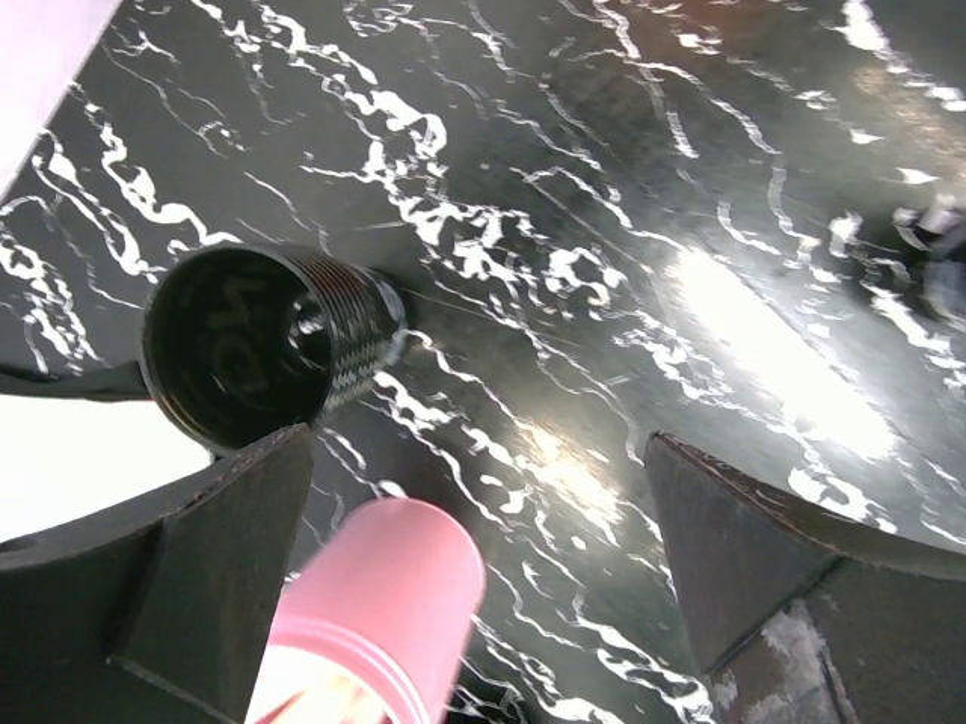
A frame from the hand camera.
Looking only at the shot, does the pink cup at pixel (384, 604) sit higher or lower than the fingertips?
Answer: Lower.
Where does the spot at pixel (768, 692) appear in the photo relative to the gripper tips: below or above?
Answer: Below.
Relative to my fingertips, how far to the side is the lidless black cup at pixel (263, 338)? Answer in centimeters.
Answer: Left by 11.8 centimeters.
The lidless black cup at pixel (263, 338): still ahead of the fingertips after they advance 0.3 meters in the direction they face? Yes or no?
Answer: No.
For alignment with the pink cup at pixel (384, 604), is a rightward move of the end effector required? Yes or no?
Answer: No.
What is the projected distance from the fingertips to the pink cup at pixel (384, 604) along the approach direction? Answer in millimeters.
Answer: About 14 millimeters.
